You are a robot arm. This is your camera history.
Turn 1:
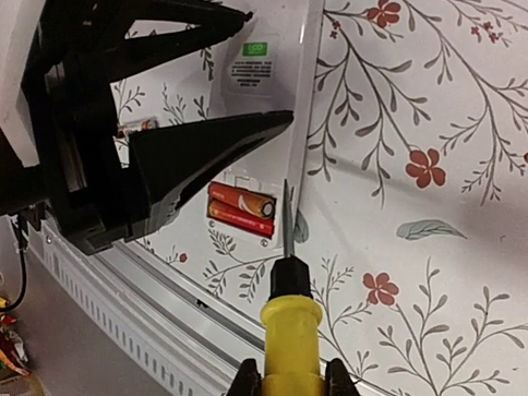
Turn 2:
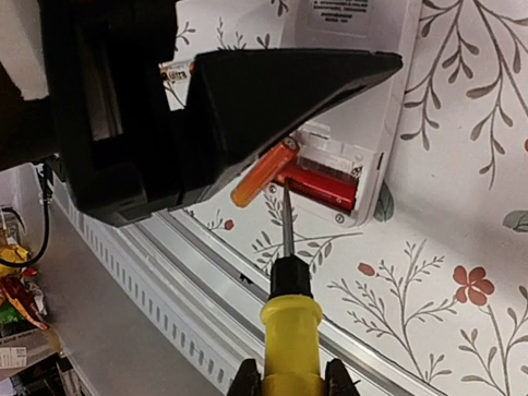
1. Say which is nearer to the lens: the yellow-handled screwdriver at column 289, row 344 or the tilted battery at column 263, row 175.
I'd say the yellow-handled screwdriver.
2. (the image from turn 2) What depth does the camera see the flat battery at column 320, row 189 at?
Roughly 0.153 m from the viewpoint.
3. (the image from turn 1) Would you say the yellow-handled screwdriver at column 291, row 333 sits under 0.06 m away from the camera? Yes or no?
no
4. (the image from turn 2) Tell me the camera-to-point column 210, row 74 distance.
It's 0.066 m away.
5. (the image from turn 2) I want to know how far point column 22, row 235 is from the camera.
I'd say 0.624 m.
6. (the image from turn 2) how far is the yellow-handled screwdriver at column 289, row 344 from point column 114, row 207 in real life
Around 0.057 m, point to point.
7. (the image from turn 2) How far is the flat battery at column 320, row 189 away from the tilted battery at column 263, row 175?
About 0.024 m, straight-line.
